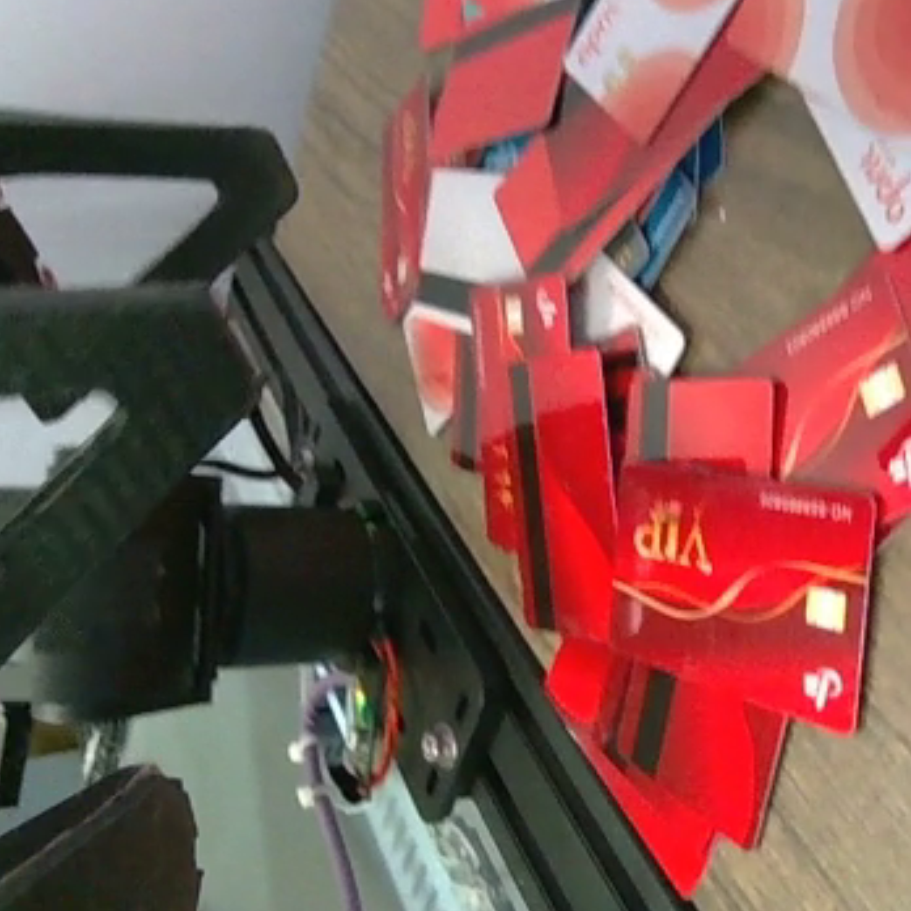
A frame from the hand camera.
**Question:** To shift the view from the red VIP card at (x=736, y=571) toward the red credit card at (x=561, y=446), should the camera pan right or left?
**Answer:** left

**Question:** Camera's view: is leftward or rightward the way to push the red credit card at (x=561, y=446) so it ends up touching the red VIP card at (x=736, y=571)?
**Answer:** rightward

